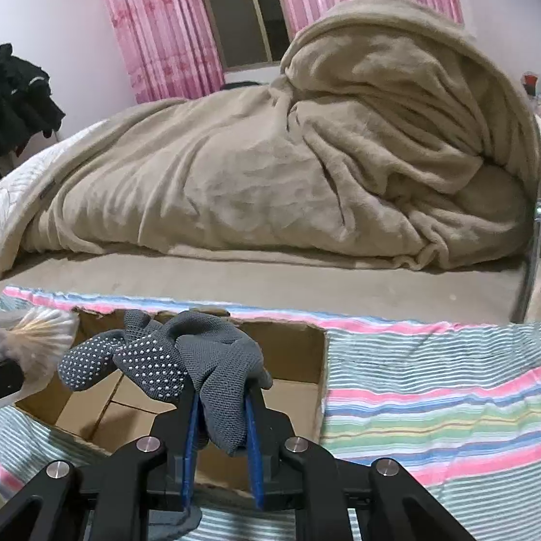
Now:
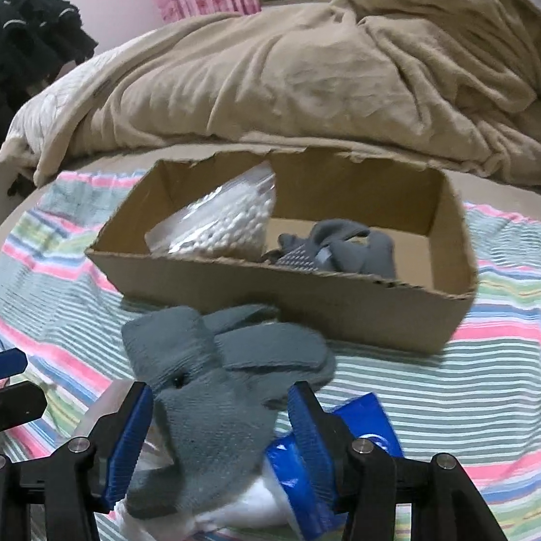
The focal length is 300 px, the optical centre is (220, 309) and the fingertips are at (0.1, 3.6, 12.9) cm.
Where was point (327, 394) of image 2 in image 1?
[191, 538]
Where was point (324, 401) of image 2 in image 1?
out of view
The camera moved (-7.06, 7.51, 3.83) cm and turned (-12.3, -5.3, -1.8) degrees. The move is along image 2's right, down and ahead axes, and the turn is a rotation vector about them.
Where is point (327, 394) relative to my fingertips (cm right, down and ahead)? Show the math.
Same point in image 1: (191, 538)
Lens distortion: too large to triangulate
Depth ≈ 16.5 cm
Right of the camera ≈ 6.4 cm
Down from the camera ≈ 5.0 cm
Offset = (right, down, depth) - fingertips = (6.4, 5.0, 16.5) - (0.1, 3.6, 12.9) = (6.3, 1.4, 3.6) cm
Between the fingers? no
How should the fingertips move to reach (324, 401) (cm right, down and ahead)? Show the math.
Same point in image 1: out of view, so can't triangulate
Depth ≈ 16.3 cm
Right of the camera ≈ 6.1 cm
Down from the camera ≈ 5.4 cm
Offset = (right, down, depth) - fingertips = (6.1, 5.4, 16.3) - (0.1, 3.6, 12.9) = (6.0, 1.8, 3.4) cm
Between the fingers? no
